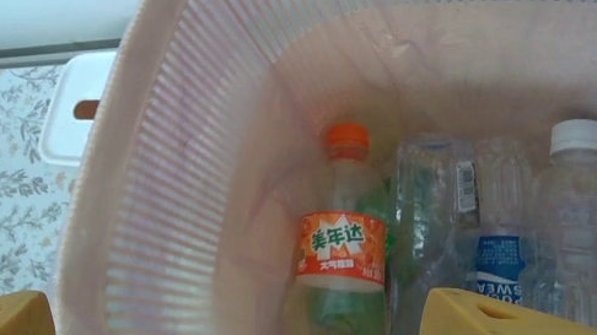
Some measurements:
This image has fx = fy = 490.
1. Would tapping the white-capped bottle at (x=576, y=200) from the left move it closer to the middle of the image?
No
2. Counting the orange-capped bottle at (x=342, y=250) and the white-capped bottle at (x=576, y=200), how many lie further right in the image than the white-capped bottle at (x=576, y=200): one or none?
None
